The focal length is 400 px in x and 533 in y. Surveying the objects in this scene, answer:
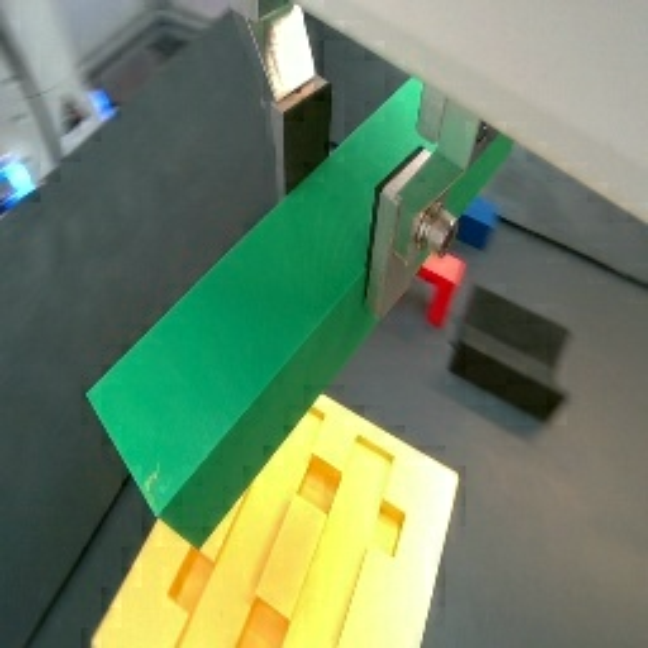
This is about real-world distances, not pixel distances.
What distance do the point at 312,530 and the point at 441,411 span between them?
0.641 ft

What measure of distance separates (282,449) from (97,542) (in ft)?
0.635

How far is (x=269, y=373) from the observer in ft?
0.398

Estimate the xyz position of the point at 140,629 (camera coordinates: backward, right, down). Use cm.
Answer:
(-30.6, -13.7, 17.7)

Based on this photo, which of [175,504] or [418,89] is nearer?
[175,504]

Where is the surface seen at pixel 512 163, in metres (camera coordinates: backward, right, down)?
(-0.581, 0.290, -0.181)

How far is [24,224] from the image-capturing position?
357 mm

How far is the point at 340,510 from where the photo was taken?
36.0cm

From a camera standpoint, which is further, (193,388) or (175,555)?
(175,555)

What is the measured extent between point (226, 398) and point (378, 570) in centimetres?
26.5

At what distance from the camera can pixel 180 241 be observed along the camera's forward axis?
46.6 cm

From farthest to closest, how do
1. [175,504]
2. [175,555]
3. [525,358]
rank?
[525,358]
[175,555]
[175,504]

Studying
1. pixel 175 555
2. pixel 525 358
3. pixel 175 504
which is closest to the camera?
pixel 175 504

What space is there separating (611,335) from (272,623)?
1.610ft

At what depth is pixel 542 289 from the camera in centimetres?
54.3

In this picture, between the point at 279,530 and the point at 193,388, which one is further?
the point at 279,530

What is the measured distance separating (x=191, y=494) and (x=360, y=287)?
0.076 m

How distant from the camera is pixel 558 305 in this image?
20.90 inches

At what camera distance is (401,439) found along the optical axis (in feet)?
1.444

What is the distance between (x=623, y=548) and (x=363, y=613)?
28.1cm

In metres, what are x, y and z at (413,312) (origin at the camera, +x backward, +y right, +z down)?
(-0.519, 0.127, -0.014)

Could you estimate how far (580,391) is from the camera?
1.550 ft

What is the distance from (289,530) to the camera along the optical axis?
13.48 inches
